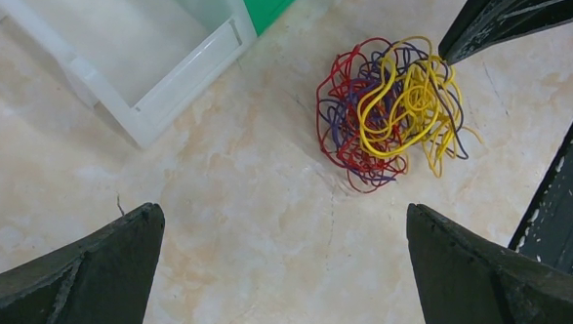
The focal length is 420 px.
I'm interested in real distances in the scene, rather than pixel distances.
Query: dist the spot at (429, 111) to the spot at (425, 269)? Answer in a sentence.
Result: Taking depth into account, the spot at (429, 111) and the spot at (425, 269) are 21.5 centimetres apart.
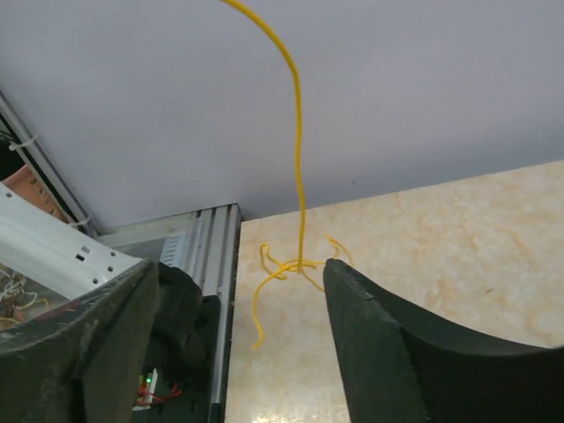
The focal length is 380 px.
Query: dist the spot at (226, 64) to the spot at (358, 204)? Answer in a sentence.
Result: Taking depth into account, the spot at (226, 64) and the spot at (358, 204) are 29.6 centimetres apart.
